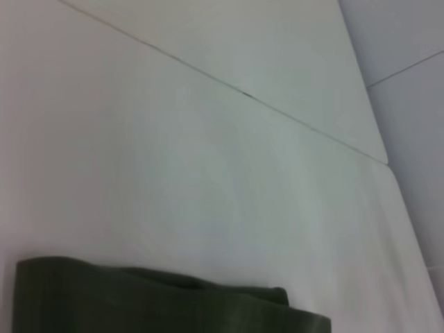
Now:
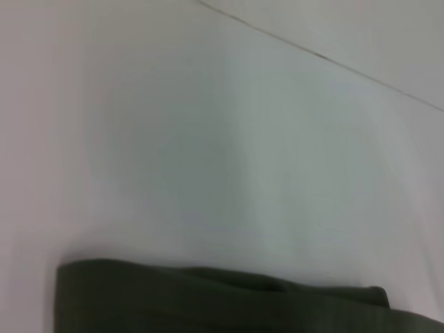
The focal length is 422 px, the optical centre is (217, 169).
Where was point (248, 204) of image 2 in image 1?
[181, 219]
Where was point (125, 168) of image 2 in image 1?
[79, 184]
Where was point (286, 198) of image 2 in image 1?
[213, 215]
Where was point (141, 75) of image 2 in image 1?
[95, 105]
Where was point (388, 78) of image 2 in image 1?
[302, 117]
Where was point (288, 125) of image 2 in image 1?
[217, 153]
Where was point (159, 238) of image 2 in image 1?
[105, 245]
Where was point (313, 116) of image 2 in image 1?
[239, 147]
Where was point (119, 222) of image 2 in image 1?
[72, 230]
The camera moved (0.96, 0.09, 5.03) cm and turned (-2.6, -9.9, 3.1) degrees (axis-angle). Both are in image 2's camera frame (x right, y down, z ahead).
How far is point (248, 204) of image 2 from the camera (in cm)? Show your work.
Same point in image 1: (181, 219)
Lens distortion: small
Corrected for the turn = (181, 219) rotated by (2.6, 9.9, -3.1) degrees = (256, 200)
Shift in x = 256 − 248 = 8 px, too small to triangulate
Estimated depth ≈ 27.6 cm
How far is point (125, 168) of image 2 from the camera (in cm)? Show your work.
Same point in image 1: (79, 184)
Lens distortion: small
Corrected for the turn = (79, 184) rotated by (2.6, 9.9, -3.1) degrees = (157, 170)
Shift in x = 157 − 125 = 32 px
Pixels from centre = 157 − 217 = -60 px
Depth = (focal length × move right − pixels from centre × move ahead) ÷ shift = (422 × 0.96 − (-60) × 5.03) ÷ 32 = (405.12 − (-301.8)) ÷ 32 = 706.92 ÷ 32 = 22.1 cm
